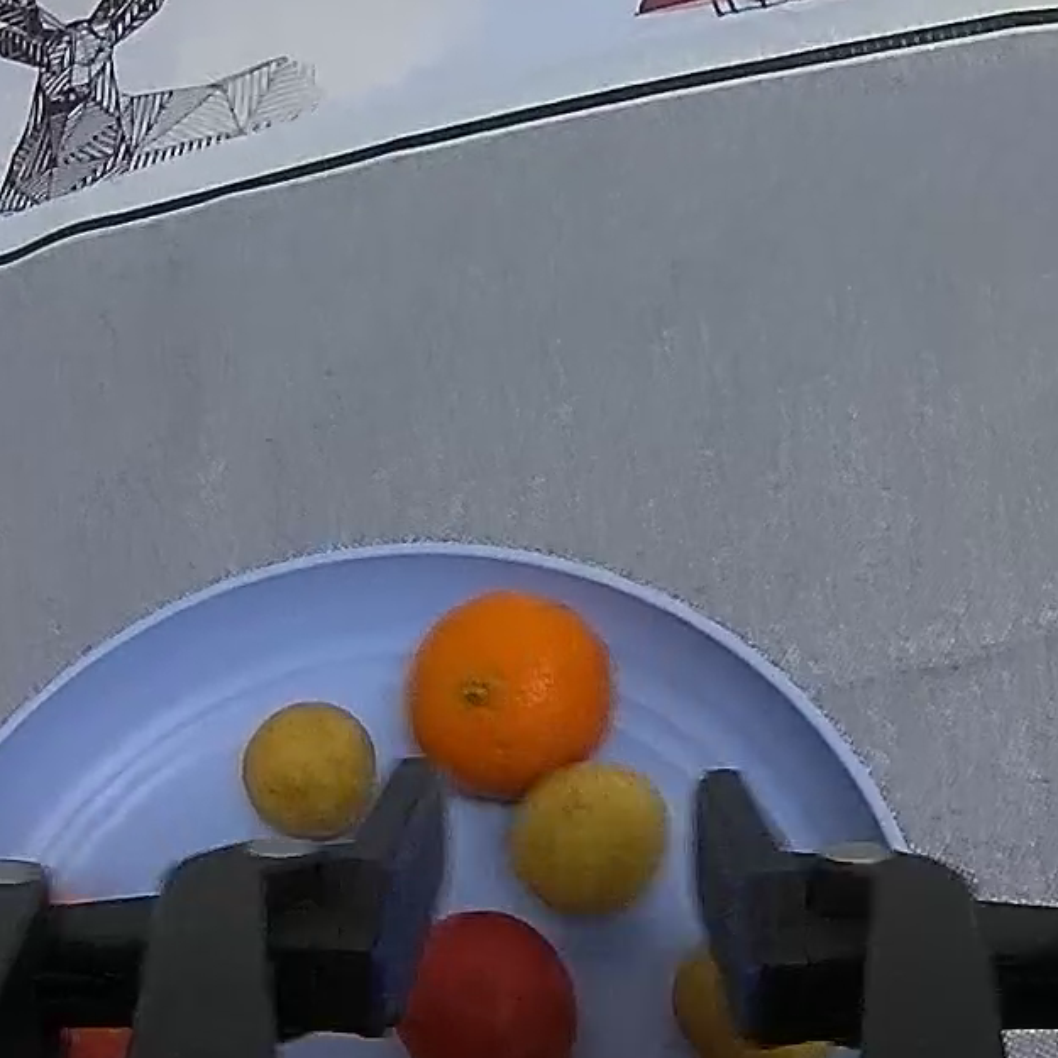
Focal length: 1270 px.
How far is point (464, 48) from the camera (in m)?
0.412
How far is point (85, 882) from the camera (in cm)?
24.2
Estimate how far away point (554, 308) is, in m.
0.325
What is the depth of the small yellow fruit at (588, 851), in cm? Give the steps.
True size ≈ 2.8 cm
Opposite edges: (588, 762), (588, 916)
Apparent size = 916 - 762 = 154 px
Distance = focal length × true size / apparent size = 1270 × 2.8 / 154 = 23.1 cm
